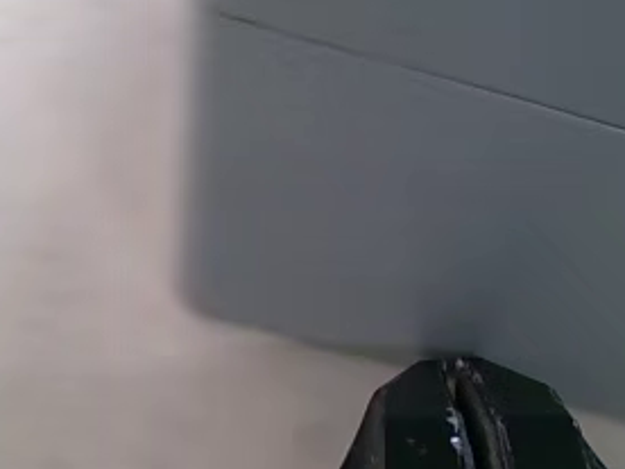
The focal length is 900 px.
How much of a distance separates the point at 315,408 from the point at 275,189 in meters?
0.026

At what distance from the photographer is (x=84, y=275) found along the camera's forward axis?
0.101m

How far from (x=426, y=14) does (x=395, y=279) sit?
2.9 centimetres

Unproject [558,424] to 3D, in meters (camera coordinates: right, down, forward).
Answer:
(0.020, 0.015, 0.070)

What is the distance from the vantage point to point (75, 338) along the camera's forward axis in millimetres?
96

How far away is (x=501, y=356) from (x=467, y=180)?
0.019 metres

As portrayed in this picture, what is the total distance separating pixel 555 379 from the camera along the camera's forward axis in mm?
90

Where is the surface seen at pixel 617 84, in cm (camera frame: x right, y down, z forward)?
(2.3, -1.1, 6.8)

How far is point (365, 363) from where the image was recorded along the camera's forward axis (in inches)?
3.88

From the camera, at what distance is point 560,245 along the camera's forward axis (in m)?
0.082

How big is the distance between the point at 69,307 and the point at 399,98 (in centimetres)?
4.5

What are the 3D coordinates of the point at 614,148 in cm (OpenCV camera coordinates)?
(2.5, -0.7, 7.3)

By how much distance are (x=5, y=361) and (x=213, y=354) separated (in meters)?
0.021

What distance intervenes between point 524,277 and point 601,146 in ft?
0.053

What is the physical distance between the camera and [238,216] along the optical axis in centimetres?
8.6

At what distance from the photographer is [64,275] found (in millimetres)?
100

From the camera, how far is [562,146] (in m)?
0.074

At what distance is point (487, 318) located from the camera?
0.284 ft
